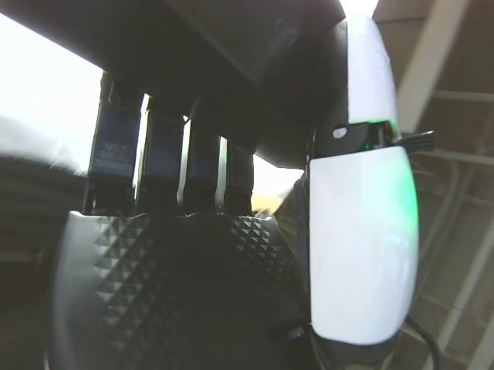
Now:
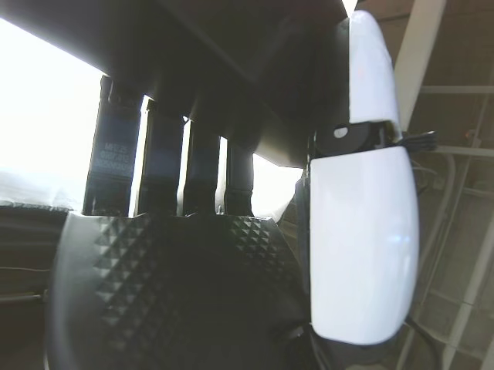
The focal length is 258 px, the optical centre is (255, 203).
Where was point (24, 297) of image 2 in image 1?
[22, 256]
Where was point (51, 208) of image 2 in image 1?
[57, 164]
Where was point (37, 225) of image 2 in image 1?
[42, 180]
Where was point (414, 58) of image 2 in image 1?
[427, 61]
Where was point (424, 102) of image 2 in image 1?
[432, 106]
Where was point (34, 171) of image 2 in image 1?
[44, 123]
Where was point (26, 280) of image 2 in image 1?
[26, 239]
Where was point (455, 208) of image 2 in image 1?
[454, 215]
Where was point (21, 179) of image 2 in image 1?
[31, 129]
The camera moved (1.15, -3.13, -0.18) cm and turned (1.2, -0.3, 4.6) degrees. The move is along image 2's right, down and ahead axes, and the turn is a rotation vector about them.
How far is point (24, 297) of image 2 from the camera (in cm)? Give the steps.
Match in image 1: (22, 256)
Lens distortion: too large to triangulate
Estimated depth ≈ 43.9 cm
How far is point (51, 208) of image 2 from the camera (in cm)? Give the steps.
Match in image 1: (57, 164)
Lens distortion: too large to triangulate
Estimated depth ≈ 34.9 cm
